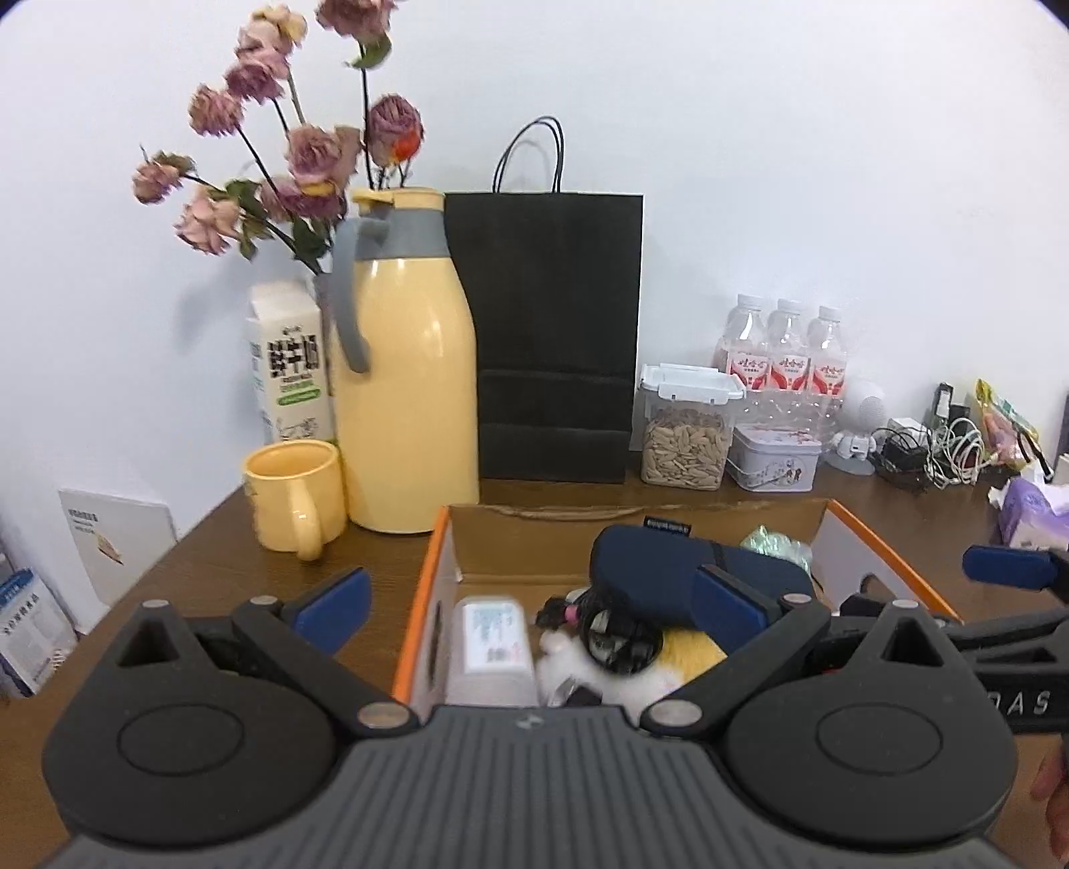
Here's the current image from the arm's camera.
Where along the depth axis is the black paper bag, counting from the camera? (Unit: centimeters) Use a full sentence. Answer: The distance from the camera to the black paper bag is 51.2 centimetres.
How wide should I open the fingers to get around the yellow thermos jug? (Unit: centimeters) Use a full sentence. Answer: Width-wise, the yellow thermos jug comes in at 13.3 centimetres.
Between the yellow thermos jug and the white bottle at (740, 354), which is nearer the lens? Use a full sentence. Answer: The nearer to the camera, of the white bottle at (740, 354) and the yellow thermos jug, is the yellow thermos jug.
